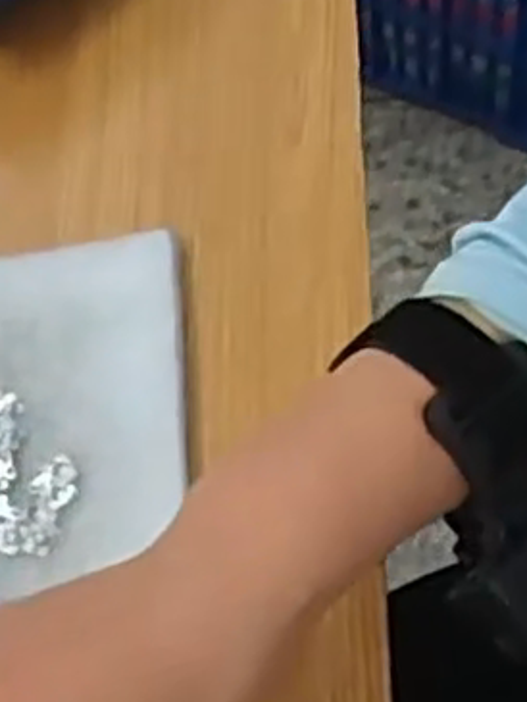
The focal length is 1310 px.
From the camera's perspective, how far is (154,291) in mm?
473

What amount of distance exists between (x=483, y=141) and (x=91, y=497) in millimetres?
1040

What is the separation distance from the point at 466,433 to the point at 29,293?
194 mm

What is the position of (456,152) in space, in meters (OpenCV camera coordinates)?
(0.206, -0.212, 1.390)

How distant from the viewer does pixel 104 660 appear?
315mm

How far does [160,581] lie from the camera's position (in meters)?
0.330

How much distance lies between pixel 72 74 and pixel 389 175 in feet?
2.847

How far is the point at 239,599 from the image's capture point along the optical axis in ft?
1.075

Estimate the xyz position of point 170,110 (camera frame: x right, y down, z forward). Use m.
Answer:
(-0.038, -0.098, 0.525)

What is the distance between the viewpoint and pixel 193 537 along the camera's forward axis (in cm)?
34.0

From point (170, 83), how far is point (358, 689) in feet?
0.854

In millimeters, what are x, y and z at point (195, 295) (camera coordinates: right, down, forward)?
(-25, -21, 479)

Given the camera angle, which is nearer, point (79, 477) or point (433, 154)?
point (79, 477)

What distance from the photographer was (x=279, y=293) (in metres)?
0.481

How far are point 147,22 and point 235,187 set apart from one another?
0.096 meters

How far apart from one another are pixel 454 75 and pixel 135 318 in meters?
0.994

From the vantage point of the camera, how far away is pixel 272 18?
0.552 m

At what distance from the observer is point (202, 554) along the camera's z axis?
0.335 meters

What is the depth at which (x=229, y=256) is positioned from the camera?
1.611 ft
